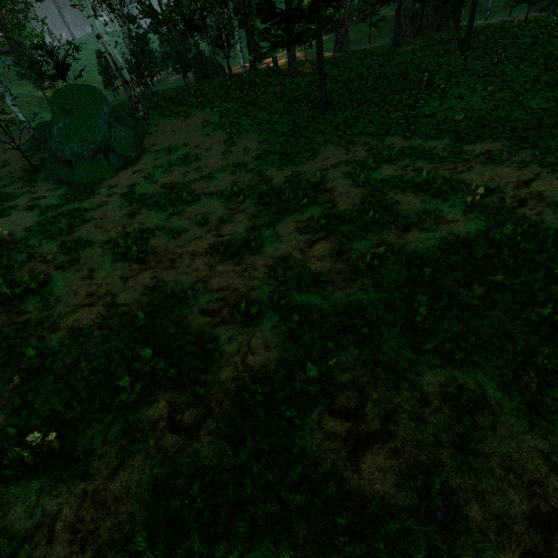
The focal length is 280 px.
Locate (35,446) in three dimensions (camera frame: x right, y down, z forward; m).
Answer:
(-4.55, 3.14, 5.21)

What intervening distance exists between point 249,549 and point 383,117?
1918 centimetres

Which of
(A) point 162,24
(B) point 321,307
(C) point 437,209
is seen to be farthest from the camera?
(A) point 162,24

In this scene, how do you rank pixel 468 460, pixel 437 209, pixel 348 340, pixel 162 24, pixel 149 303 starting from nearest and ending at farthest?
pixel 468 460 → pixel 348 340 → pixel 149 303 → pixel 437 209 → pixel 162 24

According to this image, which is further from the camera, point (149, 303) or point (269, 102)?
point (269, 102)

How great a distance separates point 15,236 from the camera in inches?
488

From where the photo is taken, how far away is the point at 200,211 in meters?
12.5

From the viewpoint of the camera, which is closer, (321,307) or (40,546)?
(40,546)

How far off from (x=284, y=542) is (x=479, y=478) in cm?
289

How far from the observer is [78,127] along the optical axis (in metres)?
18.2

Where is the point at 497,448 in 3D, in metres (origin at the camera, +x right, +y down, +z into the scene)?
(3.29, 2.56, 4.21)

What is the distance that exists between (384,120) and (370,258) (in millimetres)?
12084

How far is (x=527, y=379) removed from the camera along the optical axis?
187 inches

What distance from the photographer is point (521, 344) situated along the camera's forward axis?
5293 millimetres

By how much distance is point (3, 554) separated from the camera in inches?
164

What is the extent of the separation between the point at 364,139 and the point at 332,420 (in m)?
15.0

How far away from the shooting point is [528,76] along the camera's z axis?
53.6 feet

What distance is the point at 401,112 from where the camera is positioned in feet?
52.6

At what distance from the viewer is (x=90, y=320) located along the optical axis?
8180mm

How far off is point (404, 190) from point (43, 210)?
57.3 ft

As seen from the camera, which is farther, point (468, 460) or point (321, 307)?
point (321, 307)

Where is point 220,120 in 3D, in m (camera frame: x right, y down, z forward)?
(-4.21, -11.33, 19.97)

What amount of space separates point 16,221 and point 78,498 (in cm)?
1479
